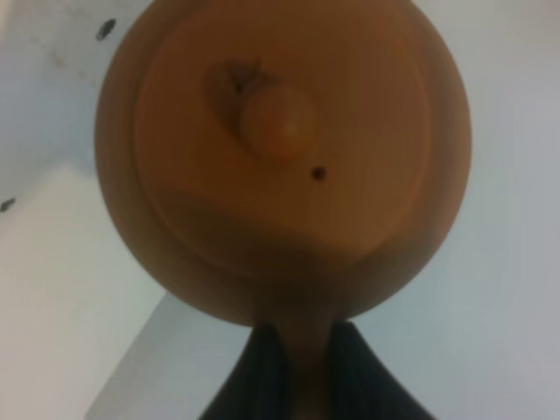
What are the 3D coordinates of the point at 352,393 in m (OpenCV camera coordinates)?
(0.011, 0.030, 0.087)

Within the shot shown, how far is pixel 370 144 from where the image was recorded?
0.141m

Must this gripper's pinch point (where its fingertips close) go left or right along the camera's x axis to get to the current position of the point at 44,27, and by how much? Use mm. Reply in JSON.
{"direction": "left", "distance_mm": 80}

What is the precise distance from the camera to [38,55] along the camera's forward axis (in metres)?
0.180

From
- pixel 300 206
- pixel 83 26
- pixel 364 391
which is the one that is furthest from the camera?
pixel 83 26

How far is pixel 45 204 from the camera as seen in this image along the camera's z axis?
229mm

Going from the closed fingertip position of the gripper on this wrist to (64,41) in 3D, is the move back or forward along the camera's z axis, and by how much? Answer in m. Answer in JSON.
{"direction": "forward", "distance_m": 0.065}

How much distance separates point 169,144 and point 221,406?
7.3 centimetres

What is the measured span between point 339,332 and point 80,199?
17.7cm

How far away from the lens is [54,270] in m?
0.266

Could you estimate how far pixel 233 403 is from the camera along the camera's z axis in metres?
0.085

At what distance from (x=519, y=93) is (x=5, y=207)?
12.12 inches

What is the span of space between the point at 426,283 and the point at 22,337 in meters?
0.285

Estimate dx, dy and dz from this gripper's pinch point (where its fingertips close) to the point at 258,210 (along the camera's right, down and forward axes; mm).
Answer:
(-8, -30, 15)

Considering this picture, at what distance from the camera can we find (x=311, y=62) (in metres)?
0.140

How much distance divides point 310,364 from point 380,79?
77 millimetres

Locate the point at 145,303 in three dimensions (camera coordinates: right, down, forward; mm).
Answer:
(-98, 66, 385)

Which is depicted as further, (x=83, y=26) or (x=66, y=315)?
(x=66, y=315)

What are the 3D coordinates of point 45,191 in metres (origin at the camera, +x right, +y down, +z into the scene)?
(-0.099, -0.008, 0.224)

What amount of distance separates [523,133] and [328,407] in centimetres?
30.7

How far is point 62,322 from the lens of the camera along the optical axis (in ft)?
0.997

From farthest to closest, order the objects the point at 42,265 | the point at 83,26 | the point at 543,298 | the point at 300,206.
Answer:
the point at 543,298, the point at 42,265, the point at 83,26, the point at 300,206

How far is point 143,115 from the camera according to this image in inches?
5.38

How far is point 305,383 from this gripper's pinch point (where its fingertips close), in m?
0.014

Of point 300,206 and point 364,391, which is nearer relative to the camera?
point 364,391

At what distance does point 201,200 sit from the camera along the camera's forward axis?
0.442 ft

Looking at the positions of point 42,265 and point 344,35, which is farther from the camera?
point 42,265
